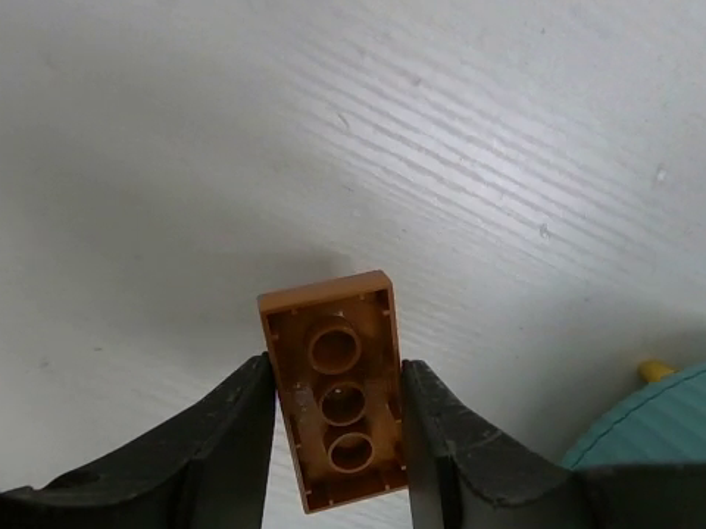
Camera-to-surface at (234, 393) range in mm?
115 millimetres
Report the point-to-point distance between the surface at (234, 393) and the surface at (266, 49). (in mm)
87 millimetres
depth of the surface at (74, 444)
(in mm)
164 millimetres
What's the camera's distance to the surface at (266, 49) in mm?
149 millimetres
Could you figure out which of the surface at (344, 469) and the surface at (565, 200) is farther away?
the surface at (565, 200)
Distance of the surface at (547, 118) relative to the surface at (212, 300) in mm?
106 millimetres
What's the length of the vector from the surface at (565, 200) to the surface at (74, 444) in mm?
160 millimetres
From this vantage point, how far off is the surface at (547, 118) in mm?
162 millimetres
